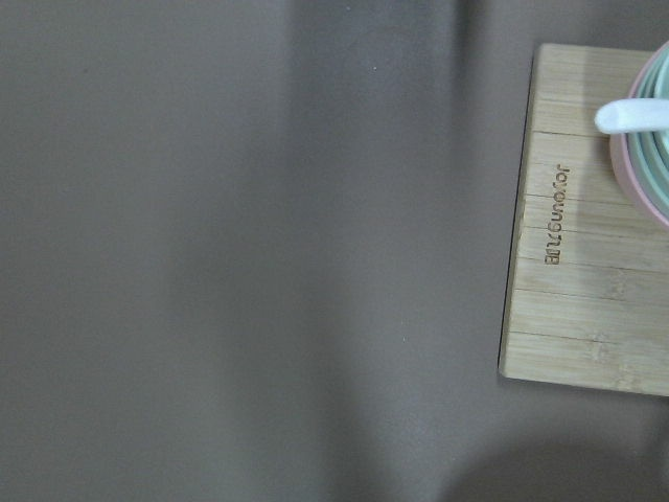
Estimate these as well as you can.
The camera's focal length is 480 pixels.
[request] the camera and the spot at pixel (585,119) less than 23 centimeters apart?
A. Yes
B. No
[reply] B. No
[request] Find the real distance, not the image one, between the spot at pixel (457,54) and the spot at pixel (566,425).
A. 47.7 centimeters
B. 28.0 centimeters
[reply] B. 28.0 centimeters
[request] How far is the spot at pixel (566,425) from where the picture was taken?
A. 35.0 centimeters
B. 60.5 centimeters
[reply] A. 35.0 centimeters
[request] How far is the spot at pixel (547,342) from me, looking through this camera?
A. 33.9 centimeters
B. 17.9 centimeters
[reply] A. 33.9 centimeters
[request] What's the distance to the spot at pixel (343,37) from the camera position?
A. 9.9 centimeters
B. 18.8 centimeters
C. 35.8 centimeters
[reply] C. 35.8 centimeters
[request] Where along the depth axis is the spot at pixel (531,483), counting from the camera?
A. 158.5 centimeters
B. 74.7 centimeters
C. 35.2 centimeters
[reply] C. 35.2 centimeters
